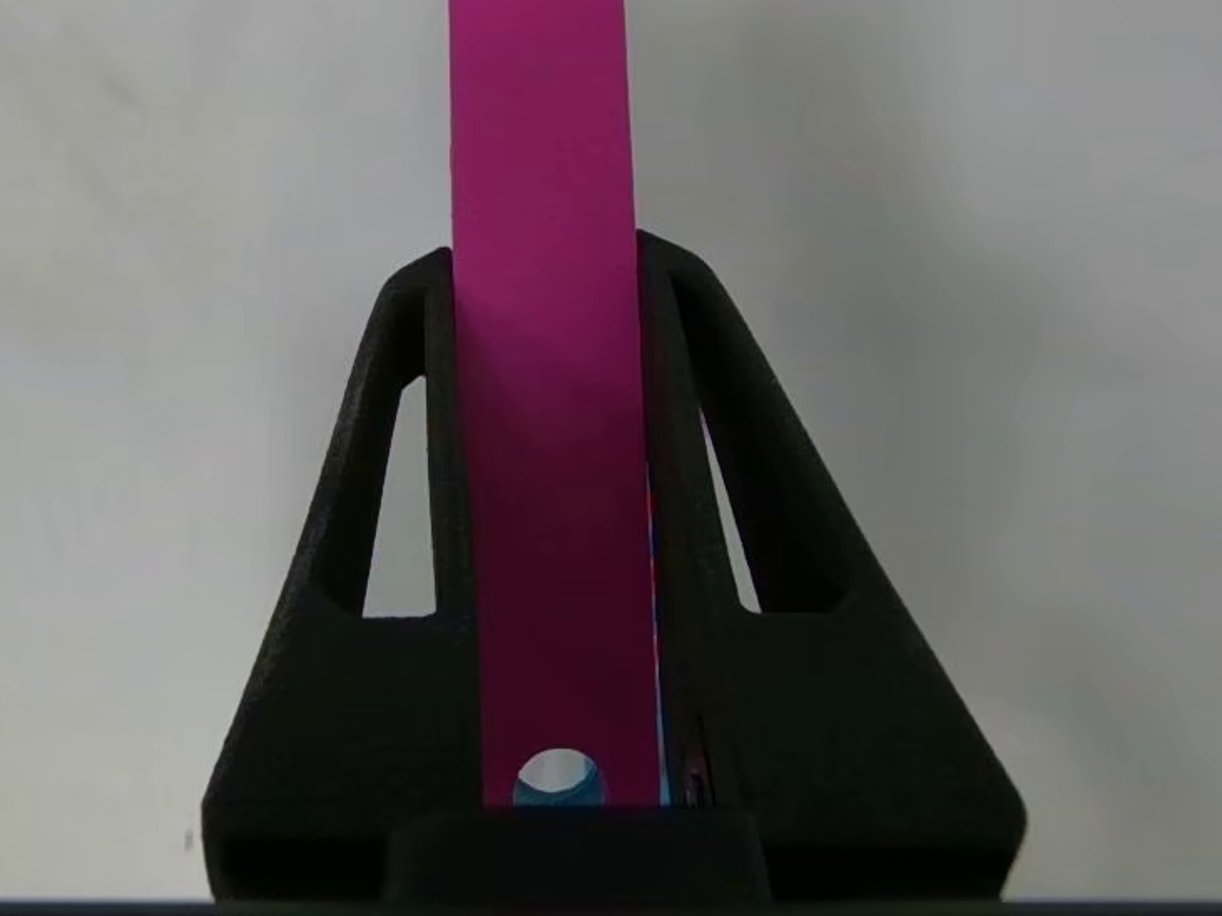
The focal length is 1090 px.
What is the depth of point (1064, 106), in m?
0.20
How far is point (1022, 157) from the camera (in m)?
0.19
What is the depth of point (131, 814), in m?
0.18
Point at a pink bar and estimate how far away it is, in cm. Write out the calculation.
Pixel: (542, 166)
Edges: (453, 264), (637, 256)
Apparent span = √((637 − 453)² + (264 − 256)²) = 184 px
Physical span ≈ 2.0 cm
Distance from the camera = focal length × physical span / apparent span = 1090 × 2.0 / 184 = 11.8 cm
